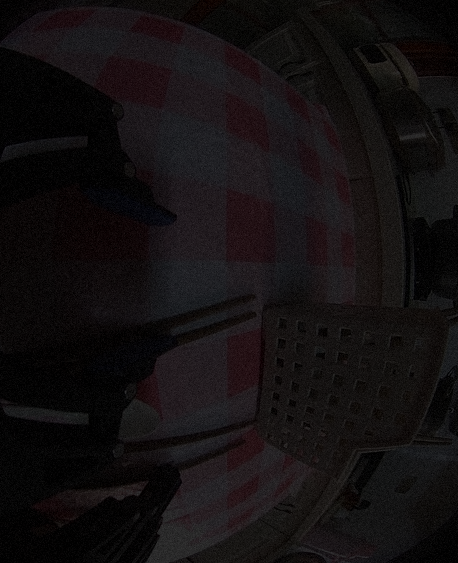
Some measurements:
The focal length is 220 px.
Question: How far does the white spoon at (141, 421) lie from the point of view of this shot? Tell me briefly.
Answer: Close to 3.7 in.

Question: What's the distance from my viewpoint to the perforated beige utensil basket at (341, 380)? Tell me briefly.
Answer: It's 4.9 in away.

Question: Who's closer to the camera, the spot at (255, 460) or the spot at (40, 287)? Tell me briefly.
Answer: Looks like the spot at (40, 287).

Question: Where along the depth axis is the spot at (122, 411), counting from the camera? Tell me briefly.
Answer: It's about 2.6 in away.

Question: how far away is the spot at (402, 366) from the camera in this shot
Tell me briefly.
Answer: Depth: 3.5 in.

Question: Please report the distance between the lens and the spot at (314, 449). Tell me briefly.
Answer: The spot at (314, 449) sits about 5.0 in away.

